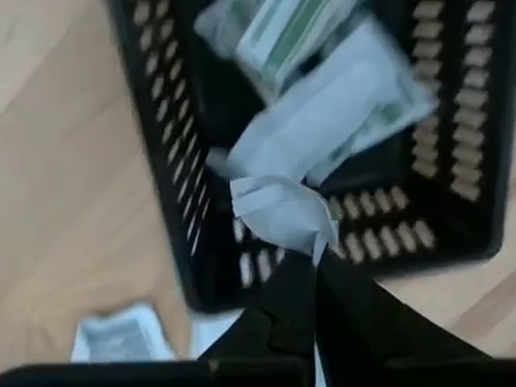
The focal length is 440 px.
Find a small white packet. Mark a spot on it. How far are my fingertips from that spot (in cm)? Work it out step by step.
Where the fingertips would meet: at (307, 263), depth ~ 11.0 cm
Small white packet: at (121, 337), depth ~ 20.9 cm
Ahead = object depth - fingertip depth = 20.9 - 11.0 = 9.9 cm
Right of the fingertips ~ -7.9 cm
Down from the fingertips ~ 5.2 cm
Total distance = sqrt(ahead**2 + right**2 + down**2) = sqrt(9.9**2 + (-7.9)**2 + 5.2**2) = 13.7 cm
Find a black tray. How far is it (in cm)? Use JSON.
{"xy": [416, 193], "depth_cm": 18.3}
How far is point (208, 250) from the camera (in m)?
0.167
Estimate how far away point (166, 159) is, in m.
0.132
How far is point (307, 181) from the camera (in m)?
0.184
